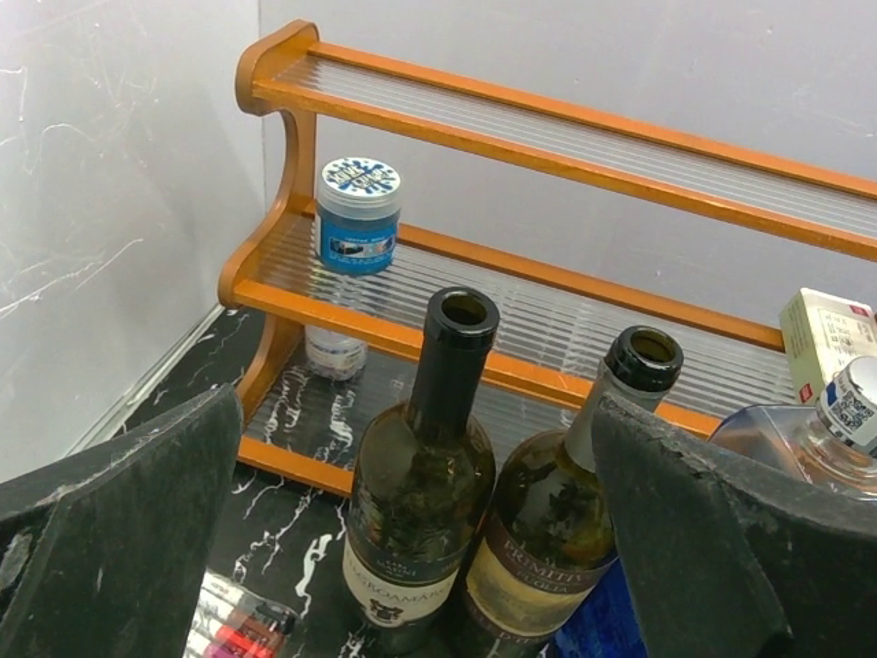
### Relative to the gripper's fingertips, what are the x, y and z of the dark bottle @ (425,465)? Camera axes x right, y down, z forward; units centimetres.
[0.4, 4.4, 13.1]

